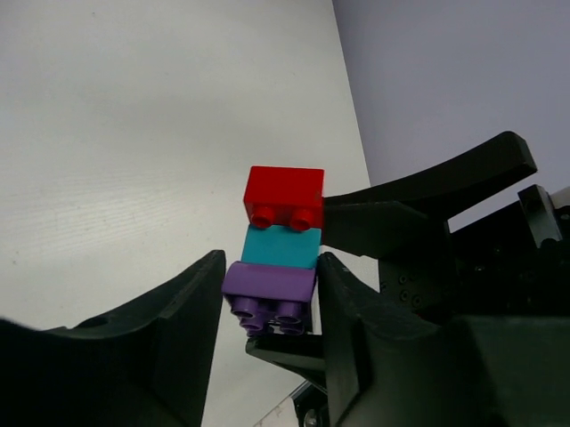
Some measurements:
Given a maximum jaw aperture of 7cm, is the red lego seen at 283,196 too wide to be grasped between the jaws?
No.
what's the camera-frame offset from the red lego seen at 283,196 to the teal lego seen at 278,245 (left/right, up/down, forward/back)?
Left: 0.2cm / down: 1.9cm / forward: 0.3cm.
